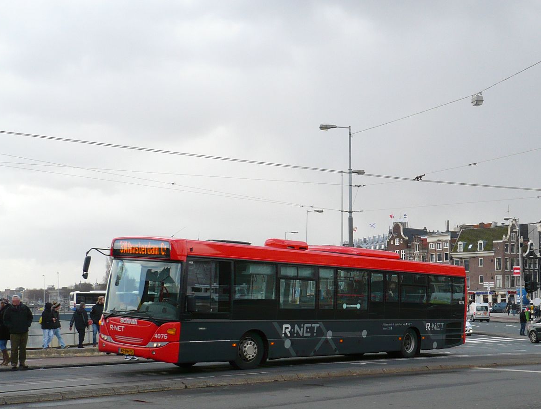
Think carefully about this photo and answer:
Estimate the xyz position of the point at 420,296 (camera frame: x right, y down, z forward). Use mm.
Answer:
(4720, 2909, 21942)

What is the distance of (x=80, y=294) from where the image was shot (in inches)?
2969

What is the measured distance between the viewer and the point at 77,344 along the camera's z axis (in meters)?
27.7

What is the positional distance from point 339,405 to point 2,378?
7336 mm

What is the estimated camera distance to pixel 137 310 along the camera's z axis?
49.8 feet

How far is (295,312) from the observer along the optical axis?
58.5 feet

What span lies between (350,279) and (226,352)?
4.99 m

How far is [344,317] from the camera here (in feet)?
62.8

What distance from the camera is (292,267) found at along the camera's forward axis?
58.7 ft

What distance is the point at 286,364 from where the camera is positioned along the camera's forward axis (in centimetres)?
1851

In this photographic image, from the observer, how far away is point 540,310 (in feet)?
237

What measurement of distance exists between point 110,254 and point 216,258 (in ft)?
8.13

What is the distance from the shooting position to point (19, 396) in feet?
35.1

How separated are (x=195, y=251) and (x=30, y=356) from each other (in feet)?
26.2

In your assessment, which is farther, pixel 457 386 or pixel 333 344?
pixel 333 344

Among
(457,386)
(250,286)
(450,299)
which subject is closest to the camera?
(457,386)

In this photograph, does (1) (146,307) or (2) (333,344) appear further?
(2) (333,344)

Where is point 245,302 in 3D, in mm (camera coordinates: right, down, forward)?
(-607, 2340, 16665)

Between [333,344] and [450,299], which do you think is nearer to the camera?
[333,344]

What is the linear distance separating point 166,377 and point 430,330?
1057cm

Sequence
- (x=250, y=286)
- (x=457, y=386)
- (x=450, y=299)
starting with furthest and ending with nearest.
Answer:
1. (x=450, y=299)
2. (x=250, y=286)
3. (x=457, y=386)

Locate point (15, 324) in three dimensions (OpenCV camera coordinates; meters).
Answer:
(-6.02, 2.82, 16.45)

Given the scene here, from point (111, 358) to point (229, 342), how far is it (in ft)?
18.1
